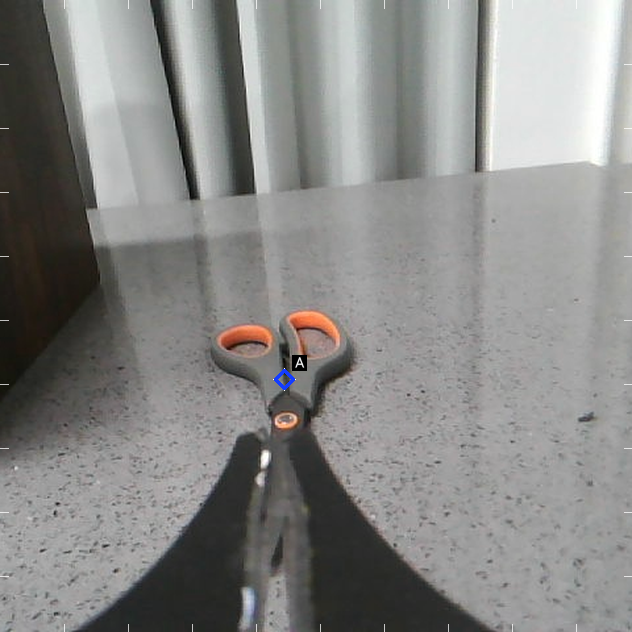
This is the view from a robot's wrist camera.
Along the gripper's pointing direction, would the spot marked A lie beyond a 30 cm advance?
no
